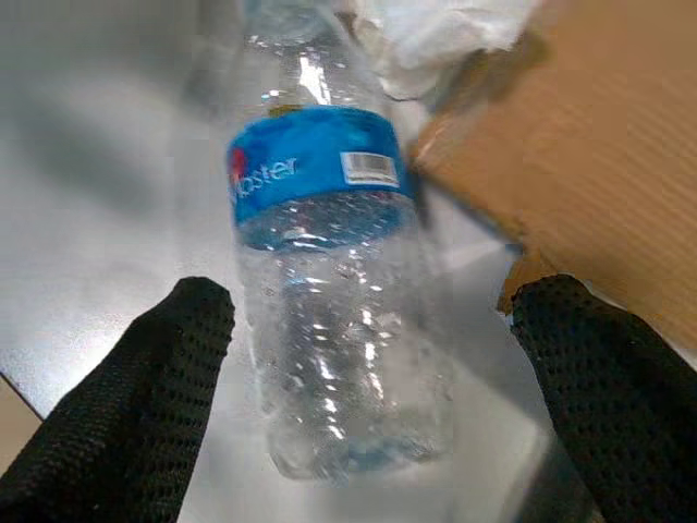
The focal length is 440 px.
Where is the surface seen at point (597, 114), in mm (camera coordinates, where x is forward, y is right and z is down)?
(144, 81, -46)

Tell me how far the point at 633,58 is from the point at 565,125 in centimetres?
3.3

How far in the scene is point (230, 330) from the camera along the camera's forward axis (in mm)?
98

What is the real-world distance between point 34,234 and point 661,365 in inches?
6.81

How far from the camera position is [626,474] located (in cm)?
6.4

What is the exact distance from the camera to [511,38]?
123mm

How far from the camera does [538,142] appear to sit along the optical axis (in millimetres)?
143

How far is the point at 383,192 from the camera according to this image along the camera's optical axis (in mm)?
121

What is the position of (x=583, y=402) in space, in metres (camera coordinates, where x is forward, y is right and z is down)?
(0.074, 0.039, 0.025)

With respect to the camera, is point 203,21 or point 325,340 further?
point 203,21

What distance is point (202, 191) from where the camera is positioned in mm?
151

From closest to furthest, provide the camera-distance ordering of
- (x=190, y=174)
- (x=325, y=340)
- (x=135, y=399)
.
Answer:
(x=135, y=399), (x=325, y=340), (x=190, y=174)

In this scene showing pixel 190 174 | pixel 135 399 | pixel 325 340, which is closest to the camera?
pixel 135 399

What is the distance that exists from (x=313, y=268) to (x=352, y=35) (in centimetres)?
7.3

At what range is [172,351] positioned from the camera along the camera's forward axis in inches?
2.77

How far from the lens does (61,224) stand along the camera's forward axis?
0.481 ft

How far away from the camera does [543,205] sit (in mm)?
141

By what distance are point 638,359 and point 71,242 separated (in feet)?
0.523

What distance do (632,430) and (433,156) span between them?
0.333ft

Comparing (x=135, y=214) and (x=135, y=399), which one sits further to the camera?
(x=135, y=214)

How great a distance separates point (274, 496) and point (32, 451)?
0.090 metres

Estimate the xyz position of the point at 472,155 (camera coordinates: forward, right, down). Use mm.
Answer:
(145, 40, -33)
